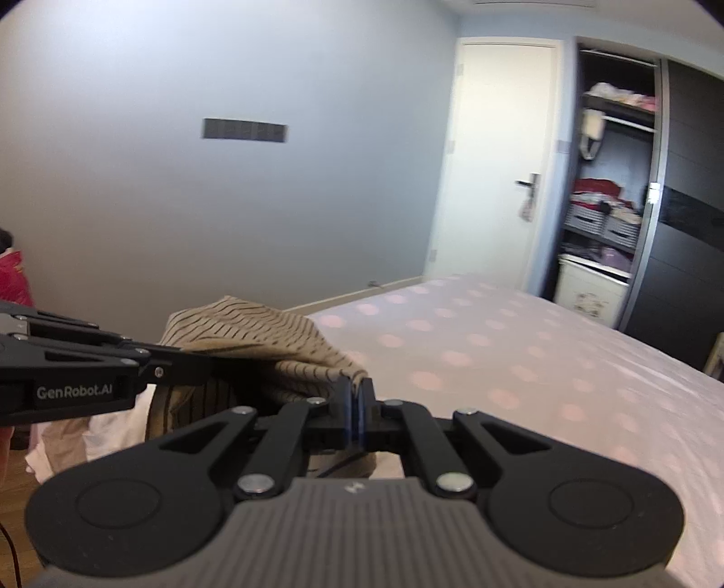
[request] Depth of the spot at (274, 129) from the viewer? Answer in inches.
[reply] about 52.5 in
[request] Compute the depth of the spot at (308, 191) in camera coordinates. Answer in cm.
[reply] about 157.5 cm
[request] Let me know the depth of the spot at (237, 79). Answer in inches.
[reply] about 43.9 in
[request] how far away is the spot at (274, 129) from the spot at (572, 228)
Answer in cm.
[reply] about 184.8 cm
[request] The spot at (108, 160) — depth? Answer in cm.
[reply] about 92.6 cm
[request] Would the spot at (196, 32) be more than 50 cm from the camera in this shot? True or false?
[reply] true
